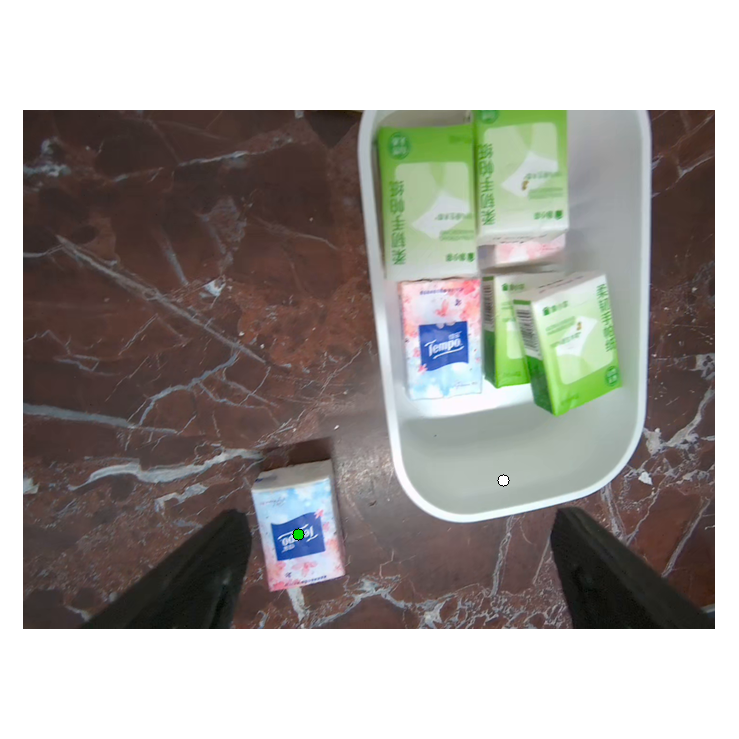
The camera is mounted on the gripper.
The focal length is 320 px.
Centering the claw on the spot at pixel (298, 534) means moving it 2.7 inches to the left and 4.6 inches down.
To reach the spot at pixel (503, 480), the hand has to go right.
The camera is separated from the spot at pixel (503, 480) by 8.8 inches.
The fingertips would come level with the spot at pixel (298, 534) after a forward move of 3.0 inches.
